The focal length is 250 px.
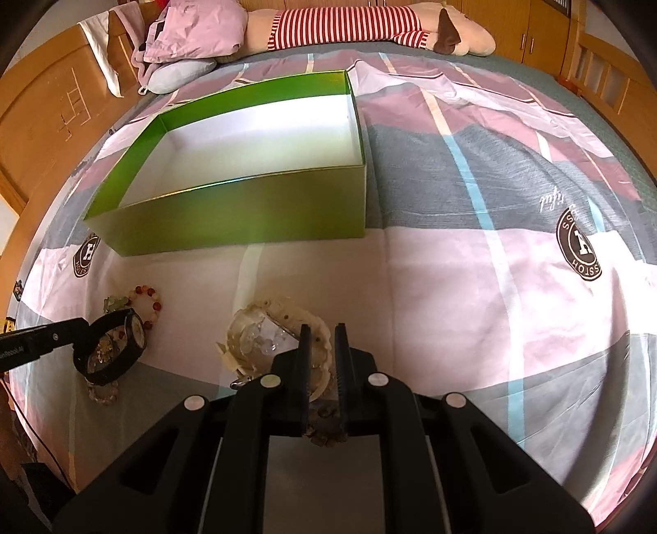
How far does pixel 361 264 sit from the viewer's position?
191 millimetres

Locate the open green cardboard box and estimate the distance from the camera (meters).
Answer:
[246,214], 0.175 meters

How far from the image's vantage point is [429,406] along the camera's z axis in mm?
73

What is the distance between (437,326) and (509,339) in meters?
0.062

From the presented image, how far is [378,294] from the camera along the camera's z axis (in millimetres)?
178

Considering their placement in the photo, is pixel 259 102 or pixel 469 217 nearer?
pixel 469 217

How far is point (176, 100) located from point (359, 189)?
2.176ft

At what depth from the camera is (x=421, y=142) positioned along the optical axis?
0.260m

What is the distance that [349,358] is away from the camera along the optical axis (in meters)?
0.093

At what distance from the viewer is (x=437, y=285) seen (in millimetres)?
175

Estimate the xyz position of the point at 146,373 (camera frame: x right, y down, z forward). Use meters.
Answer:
(-0.150, 0.088, 0.162)

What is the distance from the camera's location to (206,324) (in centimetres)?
18.0

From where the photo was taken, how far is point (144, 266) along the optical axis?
215 mm

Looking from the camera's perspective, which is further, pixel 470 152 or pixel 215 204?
pixel 470 152

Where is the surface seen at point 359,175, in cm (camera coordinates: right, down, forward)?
(2.1, -5.6, 14.4)

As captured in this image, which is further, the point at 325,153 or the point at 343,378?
the point at 325,153

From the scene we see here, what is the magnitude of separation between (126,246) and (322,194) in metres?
0.214

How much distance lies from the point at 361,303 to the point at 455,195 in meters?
0.145

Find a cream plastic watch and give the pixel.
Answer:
[283,329]
